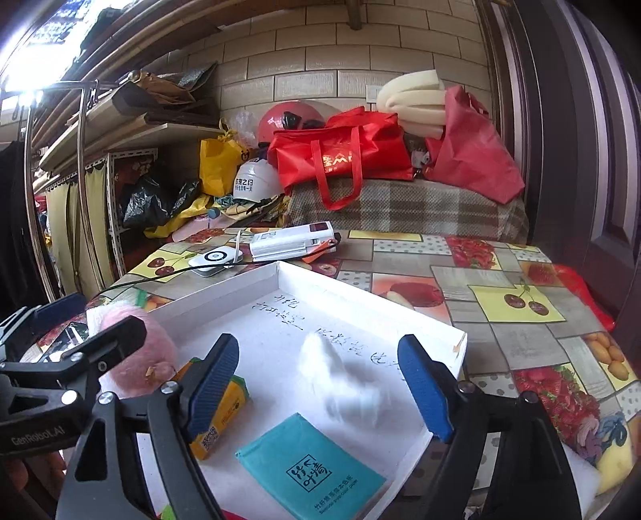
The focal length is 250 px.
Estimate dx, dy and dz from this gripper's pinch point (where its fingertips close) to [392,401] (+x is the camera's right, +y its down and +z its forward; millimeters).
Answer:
(58, 67, 41)

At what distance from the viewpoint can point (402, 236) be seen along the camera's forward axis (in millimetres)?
505

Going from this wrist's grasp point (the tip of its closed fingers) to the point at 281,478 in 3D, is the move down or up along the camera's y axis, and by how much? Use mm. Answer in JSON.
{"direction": "down", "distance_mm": 71}

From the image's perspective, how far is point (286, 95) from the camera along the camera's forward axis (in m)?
0.846

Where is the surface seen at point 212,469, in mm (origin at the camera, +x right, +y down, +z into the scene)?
(-69, 129, 111)

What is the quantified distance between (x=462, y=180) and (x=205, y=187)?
0.859 meters

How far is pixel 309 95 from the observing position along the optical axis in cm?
83.3

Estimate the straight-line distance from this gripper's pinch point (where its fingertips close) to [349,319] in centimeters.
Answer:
14.0

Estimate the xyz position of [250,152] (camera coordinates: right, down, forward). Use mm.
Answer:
(-249, -441, 822)

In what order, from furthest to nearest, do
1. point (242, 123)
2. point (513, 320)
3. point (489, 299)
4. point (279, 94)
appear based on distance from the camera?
point (279, 94) → point (242, 123) → point (489, 299) → point (513, 320)

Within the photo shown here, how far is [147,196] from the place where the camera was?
2.495 ft

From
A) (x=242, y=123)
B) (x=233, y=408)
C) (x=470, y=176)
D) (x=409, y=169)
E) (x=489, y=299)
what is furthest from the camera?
(x=242, y=123)

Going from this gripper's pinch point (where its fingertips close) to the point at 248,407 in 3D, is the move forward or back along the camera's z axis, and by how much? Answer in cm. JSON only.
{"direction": "forward", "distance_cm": 3.4}

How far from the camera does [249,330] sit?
0.825 ft

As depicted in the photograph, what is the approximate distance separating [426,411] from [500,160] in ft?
2.281

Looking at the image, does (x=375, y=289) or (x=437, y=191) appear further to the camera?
(x=437, y=191)

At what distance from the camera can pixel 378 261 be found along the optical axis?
42.6 cm

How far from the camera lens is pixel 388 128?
1.875 ft

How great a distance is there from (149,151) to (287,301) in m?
1.078

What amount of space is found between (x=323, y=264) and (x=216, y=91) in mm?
1071

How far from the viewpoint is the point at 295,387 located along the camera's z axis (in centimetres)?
18.7

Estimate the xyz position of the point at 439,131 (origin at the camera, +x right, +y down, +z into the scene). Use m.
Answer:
(0.382, -0.440, 0.620)

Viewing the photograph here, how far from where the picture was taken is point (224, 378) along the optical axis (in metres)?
0.093

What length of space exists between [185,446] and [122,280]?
43.5cm

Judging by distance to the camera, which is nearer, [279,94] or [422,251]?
[422,251]

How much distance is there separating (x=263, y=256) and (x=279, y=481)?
356 mm

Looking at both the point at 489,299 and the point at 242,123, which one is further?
the point at 242,123
